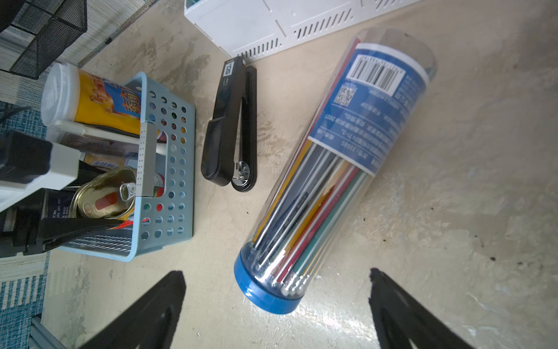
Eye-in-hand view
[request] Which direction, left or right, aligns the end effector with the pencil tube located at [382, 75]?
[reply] right
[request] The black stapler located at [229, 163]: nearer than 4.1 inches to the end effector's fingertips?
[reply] no
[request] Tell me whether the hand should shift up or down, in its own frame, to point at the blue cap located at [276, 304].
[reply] down
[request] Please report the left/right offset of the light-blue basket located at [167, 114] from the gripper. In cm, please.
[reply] 14.9 to the left
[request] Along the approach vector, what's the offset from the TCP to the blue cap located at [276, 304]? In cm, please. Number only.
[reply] 3.0
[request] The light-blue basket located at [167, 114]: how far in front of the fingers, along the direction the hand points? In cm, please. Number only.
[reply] 20.7
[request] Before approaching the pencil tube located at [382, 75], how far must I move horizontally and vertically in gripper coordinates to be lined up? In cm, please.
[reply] 6.8 to the right, 8.4 up
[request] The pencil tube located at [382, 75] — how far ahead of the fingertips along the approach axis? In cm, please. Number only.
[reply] 7.7
